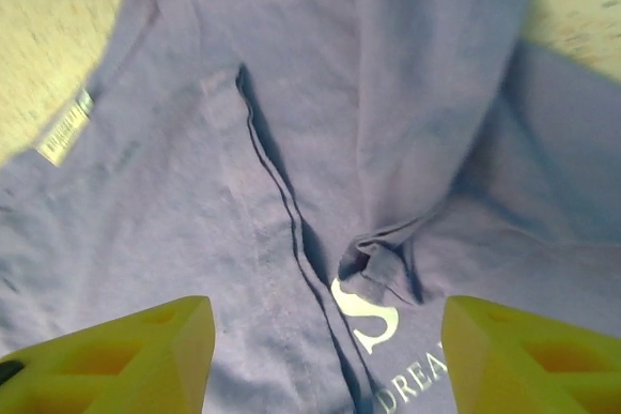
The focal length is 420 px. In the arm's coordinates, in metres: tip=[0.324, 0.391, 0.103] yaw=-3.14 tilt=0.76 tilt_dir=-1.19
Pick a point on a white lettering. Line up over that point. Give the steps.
White lettering: pixel (368, 312)
Going straight down, the gripper lands at: (396, 291)
Gap right in the image ≈ -0.013 m
Gap up in the image ≈ -0.010 m
Image right, in the arm's axes = (cos(yaw), sin(yaw)) = (cos(-3.14), sin(-3.14)) = (-1.000, -0.002)
Image up, in the arm's axes = (-sin(yaw), cos(yaw)) = (0.002, -1.000)
Move = gap right · image right + gap up · image up = -0.013 · (-1.000, -0.002) + (-0.010) · (0.002, -1.000) = (0.013, 0.010) m
New position = tip + move = (0.324, 0.391) + (0.013, 0.010) = (0.337, 0.401) m
Length of the move = √(0.013² + 0.010²) = 0.016 m
Already lined up (within 0.02 m)? 0.016 < 0.02, so yes
